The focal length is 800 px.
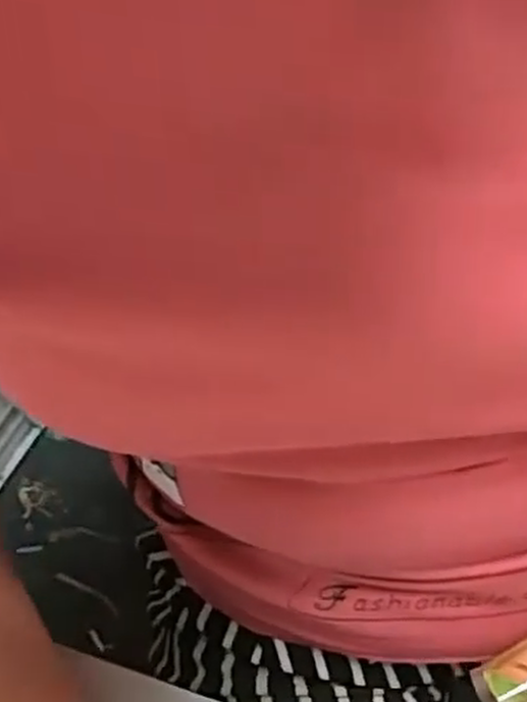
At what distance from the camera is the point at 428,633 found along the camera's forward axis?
336 millimetres

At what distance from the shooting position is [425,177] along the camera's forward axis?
0.628 ft

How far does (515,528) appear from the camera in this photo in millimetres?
299

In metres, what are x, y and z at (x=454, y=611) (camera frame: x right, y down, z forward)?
(0.082, 0.112, 0.326)

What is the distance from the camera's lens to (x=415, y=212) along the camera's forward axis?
19.6cm

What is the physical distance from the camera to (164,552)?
1.424ft

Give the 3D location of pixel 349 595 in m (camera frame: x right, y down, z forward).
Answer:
(0.037, 0.106, 0.335)

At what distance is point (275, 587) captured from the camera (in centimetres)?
34.2

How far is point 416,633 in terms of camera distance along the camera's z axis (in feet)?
1.112

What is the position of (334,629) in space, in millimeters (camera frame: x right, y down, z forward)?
(32, 127, 349)

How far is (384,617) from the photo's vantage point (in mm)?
336

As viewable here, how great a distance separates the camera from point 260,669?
403 mm
